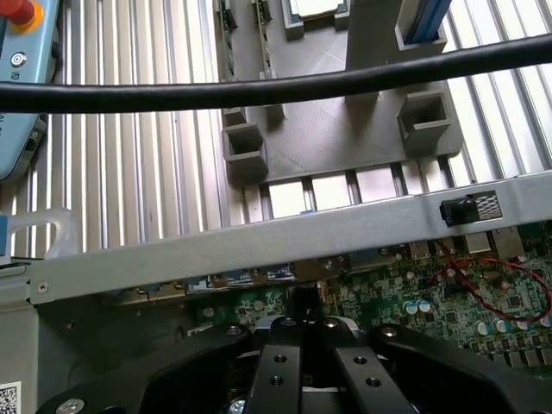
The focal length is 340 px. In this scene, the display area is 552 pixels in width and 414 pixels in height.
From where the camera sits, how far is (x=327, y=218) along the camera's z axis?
123 mm

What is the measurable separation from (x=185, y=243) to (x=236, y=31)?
0.29 m

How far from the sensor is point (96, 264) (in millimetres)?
131

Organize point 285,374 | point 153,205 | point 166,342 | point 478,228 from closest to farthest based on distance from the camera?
point 285,374 < point 478,228 < point 166,342 < point 153,205

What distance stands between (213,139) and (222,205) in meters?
0.07

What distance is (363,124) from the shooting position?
30.4cm

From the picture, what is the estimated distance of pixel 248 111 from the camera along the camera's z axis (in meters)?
0.32

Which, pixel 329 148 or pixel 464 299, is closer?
pixel 464 299

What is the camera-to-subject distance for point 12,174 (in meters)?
0.33

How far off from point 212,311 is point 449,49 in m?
0.32

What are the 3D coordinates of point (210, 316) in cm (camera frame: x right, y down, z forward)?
(-5.2, 8.5, 27.4)

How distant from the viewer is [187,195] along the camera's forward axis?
0.32 metres

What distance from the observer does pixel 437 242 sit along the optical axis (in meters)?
0.24

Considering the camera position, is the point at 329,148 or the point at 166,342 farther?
the point at 329,148

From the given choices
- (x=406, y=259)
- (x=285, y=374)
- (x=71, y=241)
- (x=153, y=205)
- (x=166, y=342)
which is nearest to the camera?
(x=285, y=374)

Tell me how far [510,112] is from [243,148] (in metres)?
0.23

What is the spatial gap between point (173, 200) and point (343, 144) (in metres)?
0.17

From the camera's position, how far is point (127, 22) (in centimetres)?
37.6

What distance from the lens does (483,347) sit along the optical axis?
23.8 centimetres

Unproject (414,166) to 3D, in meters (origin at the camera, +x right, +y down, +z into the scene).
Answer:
(0.121, -0.039, 0.296)

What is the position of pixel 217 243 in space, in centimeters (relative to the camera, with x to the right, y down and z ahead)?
(-2.1, 1.2, 12.6)

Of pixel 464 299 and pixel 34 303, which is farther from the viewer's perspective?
pixel 464 299

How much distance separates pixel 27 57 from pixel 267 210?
0.933 feet
